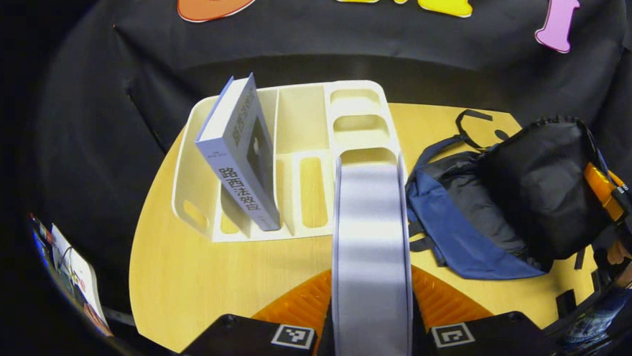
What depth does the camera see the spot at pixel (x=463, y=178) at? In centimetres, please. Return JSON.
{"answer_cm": 40}
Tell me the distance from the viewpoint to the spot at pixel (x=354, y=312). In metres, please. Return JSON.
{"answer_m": 0.09}
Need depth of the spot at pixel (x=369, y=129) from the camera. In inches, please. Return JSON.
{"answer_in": 14}
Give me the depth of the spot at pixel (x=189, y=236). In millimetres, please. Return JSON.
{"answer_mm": 399}
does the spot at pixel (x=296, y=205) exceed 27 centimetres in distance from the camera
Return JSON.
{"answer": true}
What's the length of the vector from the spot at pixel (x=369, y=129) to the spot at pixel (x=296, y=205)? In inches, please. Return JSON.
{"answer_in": 8}
